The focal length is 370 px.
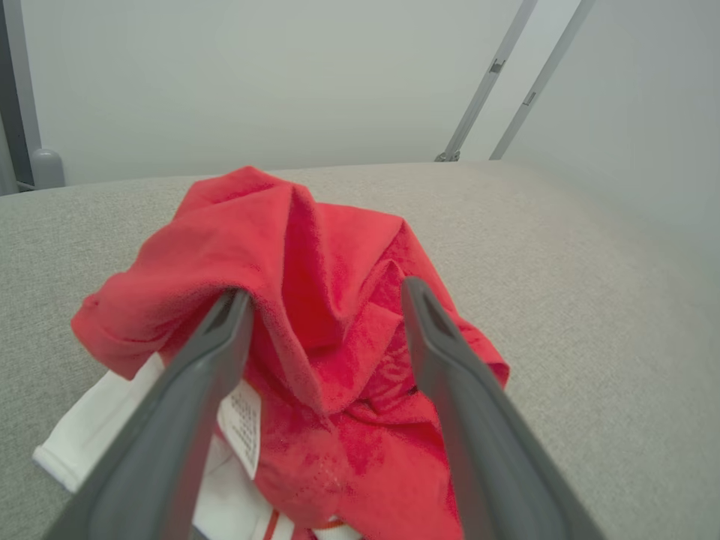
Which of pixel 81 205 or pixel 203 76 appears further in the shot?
pixel 203 76

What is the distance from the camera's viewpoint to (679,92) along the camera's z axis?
2.584 feet

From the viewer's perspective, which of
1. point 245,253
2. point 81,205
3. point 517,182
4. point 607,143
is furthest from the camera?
point 607,143

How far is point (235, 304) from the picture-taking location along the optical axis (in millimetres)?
88

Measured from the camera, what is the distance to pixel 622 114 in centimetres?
88.1

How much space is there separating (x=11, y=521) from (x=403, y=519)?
160 millimetres

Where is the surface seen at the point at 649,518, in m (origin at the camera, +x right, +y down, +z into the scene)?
(0.184, 0.158, 0.235)

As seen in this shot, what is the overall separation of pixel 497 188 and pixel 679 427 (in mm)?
381

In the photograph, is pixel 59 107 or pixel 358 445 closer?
pixel 358 445

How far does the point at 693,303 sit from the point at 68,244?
74.1 cm

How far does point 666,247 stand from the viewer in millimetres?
685

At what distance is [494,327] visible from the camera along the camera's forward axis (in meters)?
0.311

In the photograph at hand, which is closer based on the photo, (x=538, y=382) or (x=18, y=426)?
(x=18, y=426)

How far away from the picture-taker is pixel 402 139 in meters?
1.026

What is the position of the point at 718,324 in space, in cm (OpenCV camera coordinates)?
(50.0, 7.6, 52.5)

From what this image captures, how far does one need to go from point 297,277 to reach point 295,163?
2.491 feet

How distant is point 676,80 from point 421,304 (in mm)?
1044

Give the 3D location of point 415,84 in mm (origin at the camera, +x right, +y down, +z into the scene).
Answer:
(136, -459, 908)

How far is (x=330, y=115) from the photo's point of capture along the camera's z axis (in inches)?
31.77

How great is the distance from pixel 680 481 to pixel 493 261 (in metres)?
0.226

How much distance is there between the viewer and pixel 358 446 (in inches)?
6.57

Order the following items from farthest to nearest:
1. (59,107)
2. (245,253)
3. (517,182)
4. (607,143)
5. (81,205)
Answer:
(607,143)
(517,182)
(59,107)
(81,205)
(245,253)

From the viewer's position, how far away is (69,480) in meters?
0.145
